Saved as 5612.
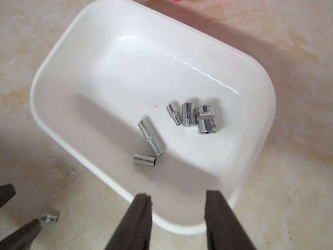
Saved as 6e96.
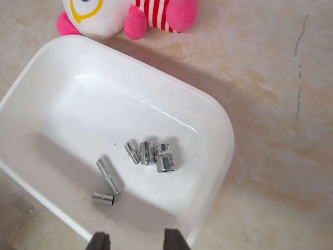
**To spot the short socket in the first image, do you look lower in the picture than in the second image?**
No

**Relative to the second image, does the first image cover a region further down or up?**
Down

